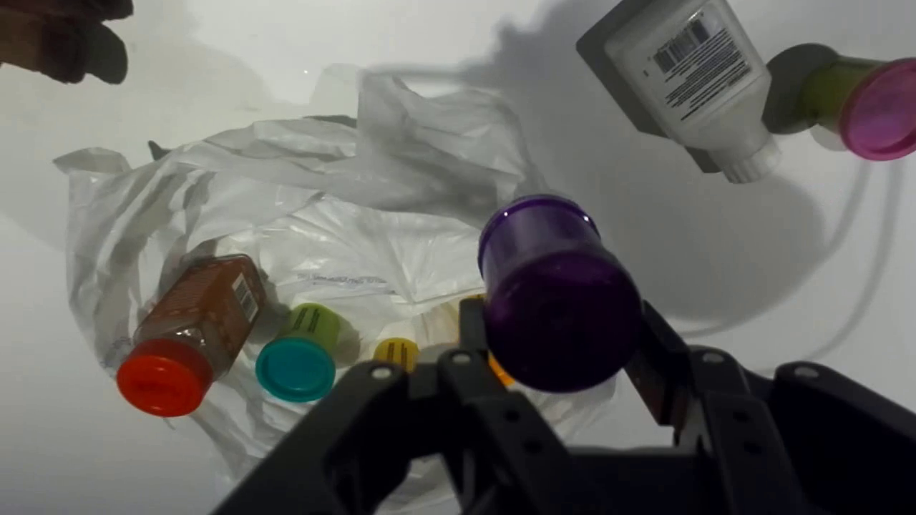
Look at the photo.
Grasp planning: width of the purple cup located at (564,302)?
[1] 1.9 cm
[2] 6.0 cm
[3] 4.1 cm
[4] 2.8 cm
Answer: [3]
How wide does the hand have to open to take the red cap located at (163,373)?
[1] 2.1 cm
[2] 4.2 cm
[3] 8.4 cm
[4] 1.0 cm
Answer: [2]
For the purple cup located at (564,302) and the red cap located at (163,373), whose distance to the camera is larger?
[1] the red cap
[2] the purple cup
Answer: [1]
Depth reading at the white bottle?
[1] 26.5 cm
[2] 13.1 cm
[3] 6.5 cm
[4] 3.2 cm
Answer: [1]
